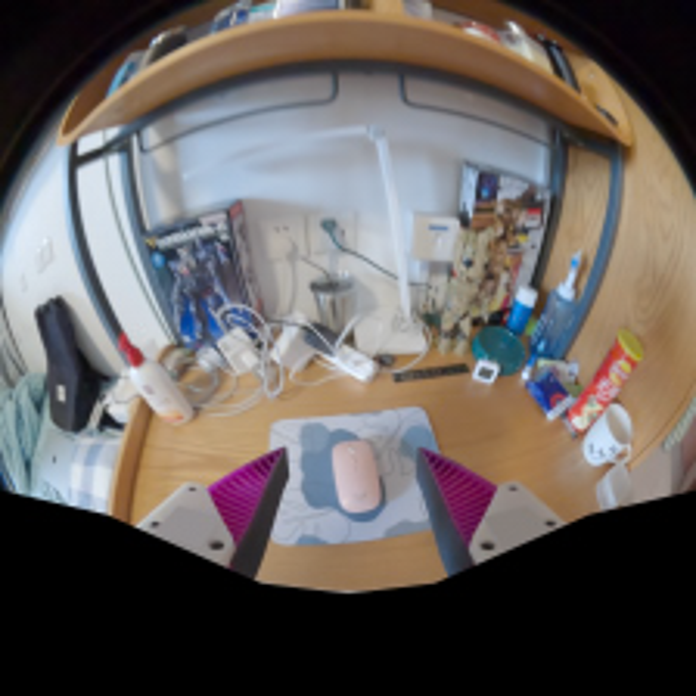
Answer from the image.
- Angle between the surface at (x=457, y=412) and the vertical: 90°
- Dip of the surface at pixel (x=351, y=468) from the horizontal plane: 2°
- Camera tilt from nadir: 46°
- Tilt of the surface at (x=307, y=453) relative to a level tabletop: 1°
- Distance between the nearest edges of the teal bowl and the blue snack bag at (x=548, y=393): 0.04 meters
